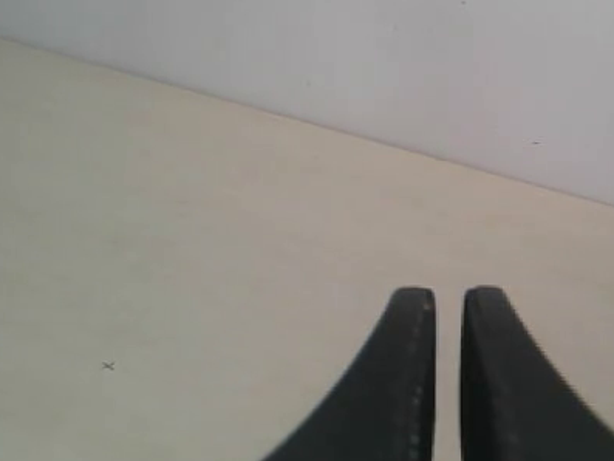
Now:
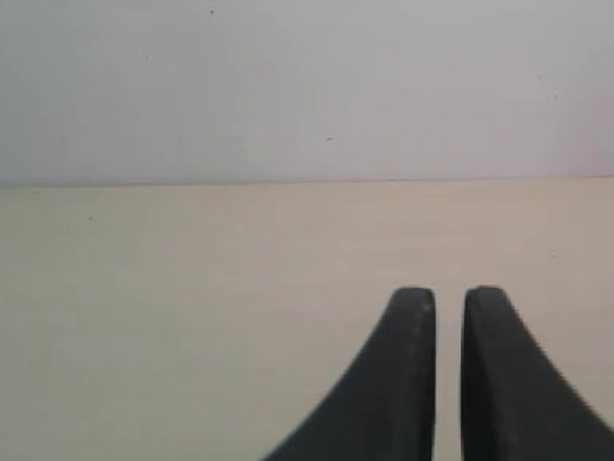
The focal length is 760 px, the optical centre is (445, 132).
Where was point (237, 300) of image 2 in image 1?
[424, 272]
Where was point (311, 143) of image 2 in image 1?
[519, 141]
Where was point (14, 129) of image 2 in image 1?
[274, 58]
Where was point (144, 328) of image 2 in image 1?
[344, 272]
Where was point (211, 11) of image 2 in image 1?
[465, 0]
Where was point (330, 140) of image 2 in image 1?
[536, 143]
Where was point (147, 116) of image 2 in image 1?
[383, 77]
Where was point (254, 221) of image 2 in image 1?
[450, 199]
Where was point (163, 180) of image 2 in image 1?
[380, 135]
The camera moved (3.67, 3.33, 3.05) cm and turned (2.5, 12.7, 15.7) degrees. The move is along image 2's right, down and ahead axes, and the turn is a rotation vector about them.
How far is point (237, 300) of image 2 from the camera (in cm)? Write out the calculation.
Same point in image 1: (424, 272)
Lens distortion: small
Without the rotation = (424, 272) rotated by (-2.5, -12.7, -15.7) degrees = (298, 334)
Shift in x = 298 - 237 = 61 px
Pixels from centre = 298 - 445 = -147 px
Depth = (focal length * move right - pixels from centre * move ahead) / shift = (760 * 3.67 - (-147) * 3.05) / 61 = (2789.2 - (-448.35)) / 61 = 3237.55 / 61 = 53.1 cm
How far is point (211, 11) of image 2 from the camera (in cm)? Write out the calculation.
Same point in image 1: (465, 0)
Lens distortion: small
Without the rotation = (465, 0) rotated by (-2.5, -12.7, -15.7) degrees = (264, 54)
Shift in x = 264 - 211 = 53 px
Pixels from centre = 264 - 445 = -181 px
Depth = (focal length * move right - pixels from centre * move ahead) / shift = (760 * 3.67 - (-181) * 3.05) / 53 = (2789.2 - (-552.05)) / 53 = 3341.25 / 53 = 63.0 cm
